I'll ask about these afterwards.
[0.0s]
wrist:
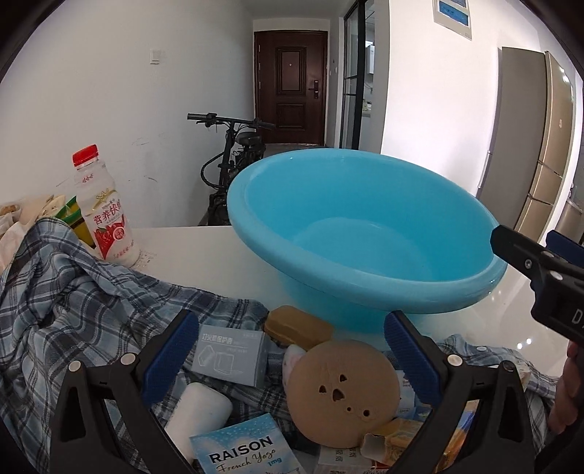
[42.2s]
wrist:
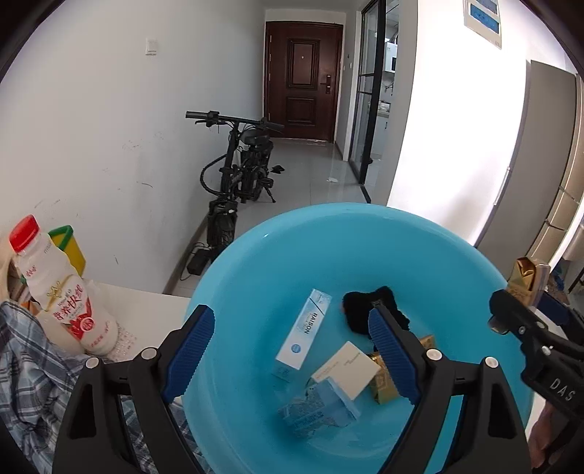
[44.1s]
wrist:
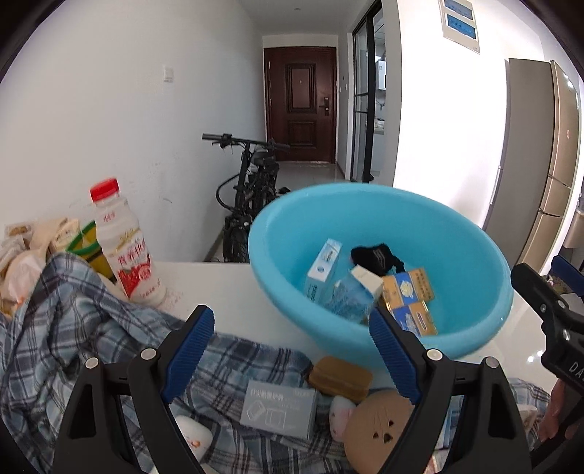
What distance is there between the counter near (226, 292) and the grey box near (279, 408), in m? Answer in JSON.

{"result_m": 0.203}

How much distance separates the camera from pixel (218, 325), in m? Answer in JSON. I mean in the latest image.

{"result_m": 0.274}

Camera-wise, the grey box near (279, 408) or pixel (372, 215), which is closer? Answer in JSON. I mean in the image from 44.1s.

{"result": "grey box near (279, 408)"}

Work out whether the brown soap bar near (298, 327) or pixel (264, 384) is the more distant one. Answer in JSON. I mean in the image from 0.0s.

{"result": "brown soap bar near (298, 327)"}

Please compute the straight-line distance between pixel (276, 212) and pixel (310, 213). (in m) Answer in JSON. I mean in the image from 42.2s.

{"result_m": 1.518}

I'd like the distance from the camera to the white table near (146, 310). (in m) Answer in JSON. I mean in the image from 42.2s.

{"result_m": 0.268}

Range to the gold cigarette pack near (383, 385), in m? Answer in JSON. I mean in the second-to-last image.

{"result_m": 0.179}

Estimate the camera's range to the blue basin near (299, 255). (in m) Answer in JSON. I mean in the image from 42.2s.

{"result_m": 0.239}

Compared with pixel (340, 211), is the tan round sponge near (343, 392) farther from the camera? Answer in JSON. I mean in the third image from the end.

{"result": false}

